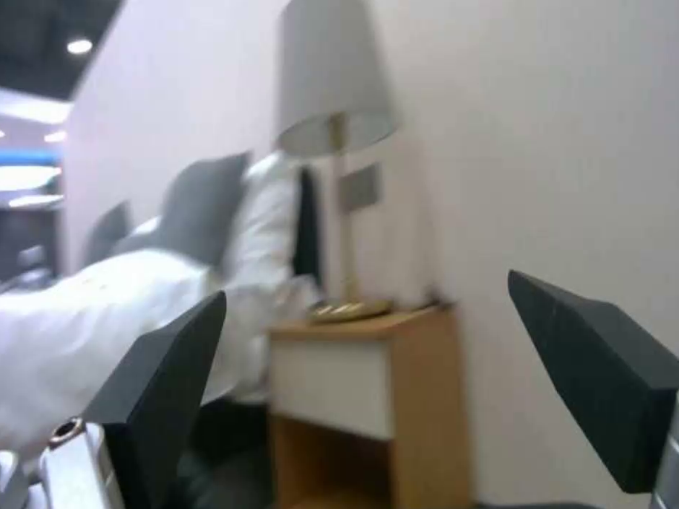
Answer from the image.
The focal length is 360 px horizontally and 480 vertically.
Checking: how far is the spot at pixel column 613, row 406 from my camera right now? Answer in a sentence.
The spot at pixel column 613, row 406 appears at a camera distance of 8.2 centimeters.
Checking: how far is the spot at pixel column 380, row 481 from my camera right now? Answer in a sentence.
The spot at pixel column 380, row 481 appears at a camera distance of 100.1 centimeters.
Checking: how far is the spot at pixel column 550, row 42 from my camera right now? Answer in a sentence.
The spot at pixel column 550, row 42 appears at a camera distance of 75.8 centimeters.
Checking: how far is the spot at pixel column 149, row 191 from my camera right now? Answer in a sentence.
The spot at pixel column 149, row 191 appears at a camera distance of 222.9 centimeters.
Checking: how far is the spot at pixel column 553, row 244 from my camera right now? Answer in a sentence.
The spot at pixel column 553, row 244 appears at a camera distance of 76.9 centimeters.
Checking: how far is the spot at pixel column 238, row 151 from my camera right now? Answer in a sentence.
The spot at pixel column 238, row 151 appears at a camera distance of 153.5 centimeters.
